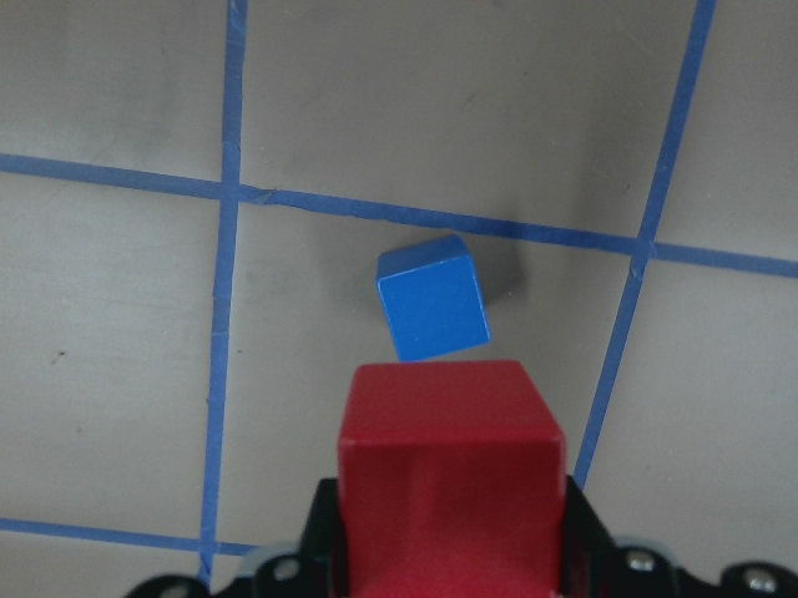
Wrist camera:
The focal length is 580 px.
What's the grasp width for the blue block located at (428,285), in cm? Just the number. 4.8
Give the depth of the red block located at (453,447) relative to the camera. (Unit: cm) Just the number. 12.3
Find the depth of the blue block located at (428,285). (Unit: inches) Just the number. 11.3
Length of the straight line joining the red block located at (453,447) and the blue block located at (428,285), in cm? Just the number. 16.9
